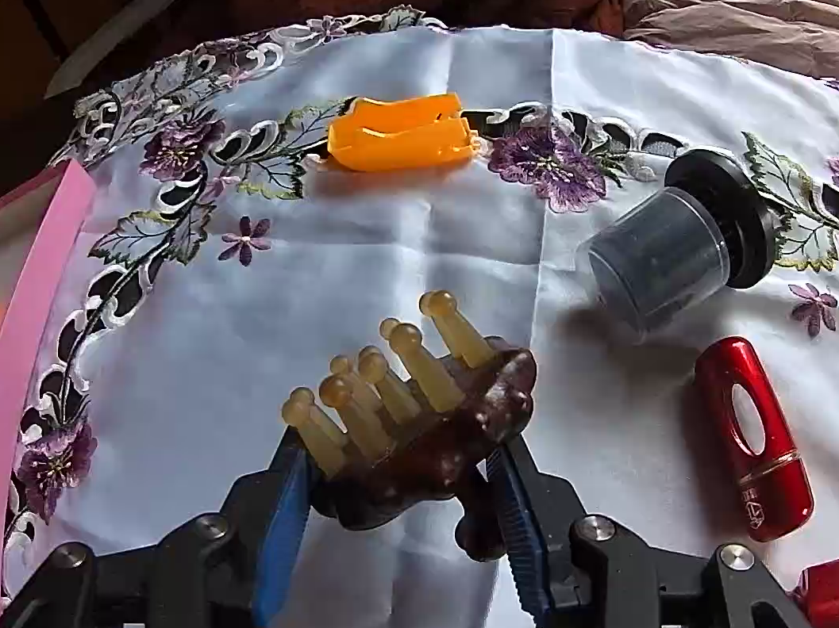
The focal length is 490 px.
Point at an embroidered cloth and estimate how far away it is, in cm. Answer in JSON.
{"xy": [404, 226], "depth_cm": 21.1}
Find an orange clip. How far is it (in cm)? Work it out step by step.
Location: (399, 132)
Edge pixels: (328, 138), (471, 130)
Size in the image = √((471 - 328)² + (138 - 130)²) = 143 px
Physical size ≈ 6.9 cm
Distance from the camera = focal length × physical size / size in the image = 490 × 6.9 / 143 = 23.6 cm
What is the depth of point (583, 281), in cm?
18.4
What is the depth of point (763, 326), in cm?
15.9
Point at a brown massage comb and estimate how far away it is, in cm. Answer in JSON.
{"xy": [412, 426], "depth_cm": 10.7}
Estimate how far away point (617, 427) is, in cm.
15.2
